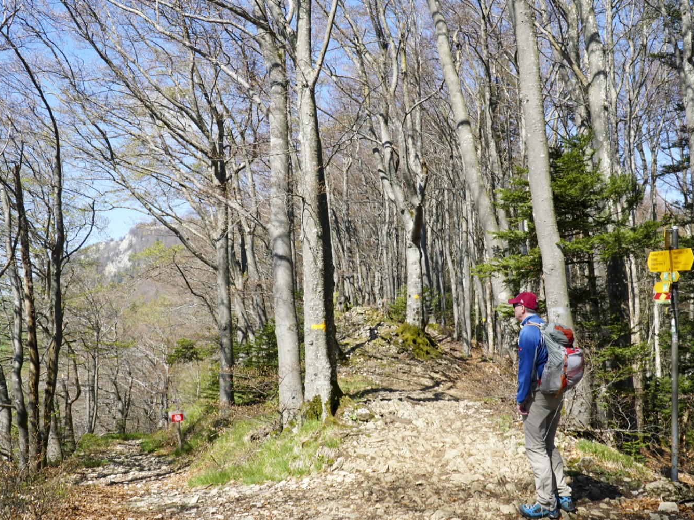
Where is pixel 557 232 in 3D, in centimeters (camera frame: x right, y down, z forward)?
(266, -35, 594)

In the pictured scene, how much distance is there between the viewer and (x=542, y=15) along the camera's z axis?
39.0 ft

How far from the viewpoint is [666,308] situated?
15190mm

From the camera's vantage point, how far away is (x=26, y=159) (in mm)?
11075

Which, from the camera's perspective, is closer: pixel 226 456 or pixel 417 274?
pixel 226 456

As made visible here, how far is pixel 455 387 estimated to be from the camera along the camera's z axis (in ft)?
33.5

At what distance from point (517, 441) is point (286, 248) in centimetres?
467

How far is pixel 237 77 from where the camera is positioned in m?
8.38

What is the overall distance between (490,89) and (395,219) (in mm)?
10932

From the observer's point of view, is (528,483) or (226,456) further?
(226,456)

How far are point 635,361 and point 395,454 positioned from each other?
12.5ft

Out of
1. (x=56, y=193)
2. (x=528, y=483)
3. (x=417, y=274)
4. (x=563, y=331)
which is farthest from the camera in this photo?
(x=417, y=274)

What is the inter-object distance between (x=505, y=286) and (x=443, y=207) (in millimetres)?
16718

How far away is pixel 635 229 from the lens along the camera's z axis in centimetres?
647

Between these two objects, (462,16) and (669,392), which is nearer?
(669,392)

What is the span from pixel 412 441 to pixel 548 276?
2790 mm

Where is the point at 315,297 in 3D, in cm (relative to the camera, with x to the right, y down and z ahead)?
(-49, 58, 742)

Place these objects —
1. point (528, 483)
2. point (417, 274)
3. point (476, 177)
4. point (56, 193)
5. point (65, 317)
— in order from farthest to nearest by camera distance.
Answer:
point (65, 317) > point (417, 274) > point (56, 193) > point (476, 177) > point (528, 483)

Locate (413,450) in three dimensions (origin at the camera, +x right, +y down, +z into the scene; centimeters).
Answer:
(84, 242, 598)

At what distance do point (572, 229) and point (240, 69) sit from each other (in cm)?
817

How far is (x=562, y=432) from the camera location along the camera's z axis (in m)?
6.02

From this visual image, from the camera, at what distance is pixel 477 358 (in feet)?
50.1

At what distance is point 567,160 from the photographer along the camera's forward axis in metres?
7.00
